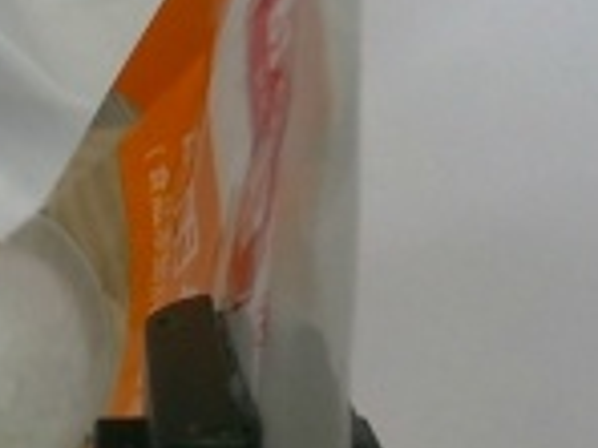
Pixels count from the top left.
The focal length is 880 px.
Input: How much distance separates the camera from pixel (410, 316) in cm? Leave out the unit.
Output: 23.1
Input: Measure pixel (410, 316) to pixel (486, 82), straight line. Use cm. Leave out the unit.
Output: 7.8
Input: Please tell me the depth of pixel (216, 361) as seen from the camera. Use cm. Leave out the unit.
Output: 9.1
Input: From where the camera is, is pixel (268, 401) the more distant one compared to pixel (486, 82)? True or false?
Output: False.
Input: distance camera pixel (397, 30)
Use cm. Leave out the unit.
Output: 28.1
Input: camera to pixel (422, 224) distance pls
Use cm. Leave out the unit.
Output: 24.5
